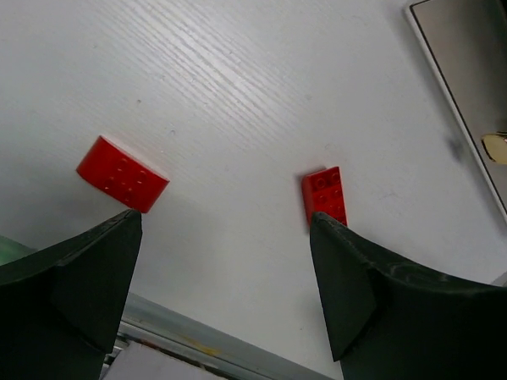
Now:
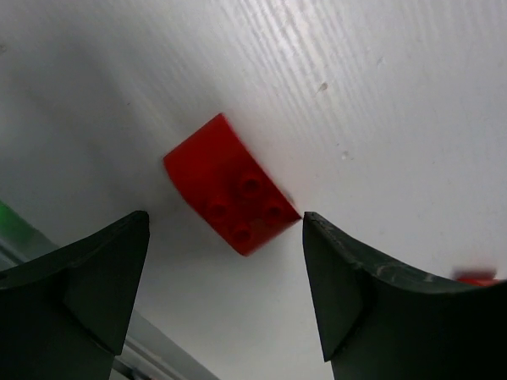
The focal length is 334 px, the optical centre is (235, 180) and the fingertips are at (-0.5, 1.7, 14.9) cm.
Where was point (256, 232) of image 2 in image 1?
[141, 194]
